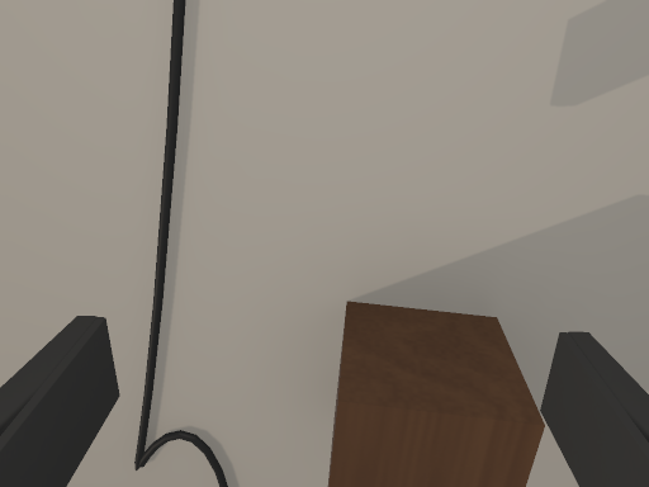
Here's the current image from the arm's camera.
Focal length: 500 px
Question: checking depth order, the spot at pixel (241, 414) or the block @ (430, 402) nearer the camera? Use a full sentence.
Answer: Comparing how far the spot at pixel (241, 414) and the block @ (430, 402) are from the camera, the nearer is the block @ (430, 402).

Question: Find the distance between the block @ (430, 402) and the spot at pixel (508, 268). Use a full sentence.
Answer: A straight line from the block @ (430, 402) to the spot at pixel (508, 268) would be 5.5 centimetres long.

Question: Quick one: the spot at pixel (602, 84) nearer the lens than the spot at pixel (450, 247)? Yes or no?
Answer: Yes.

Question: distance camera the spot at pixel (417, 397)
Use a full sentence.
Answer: Relative to the camera, the spot at pixel (417, 397) sits at a depth of 12.4 centimetres.

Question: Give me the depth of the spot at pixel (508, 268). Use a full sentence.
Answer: The z-distance from the camera to the spot at pixel (508, 268) is 15.6 centimetres.

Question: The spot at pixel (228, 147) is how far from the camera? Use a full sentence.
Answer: The distance between the camera and the spot at pixel (228, 147) comes out to 14.9 centimetres.

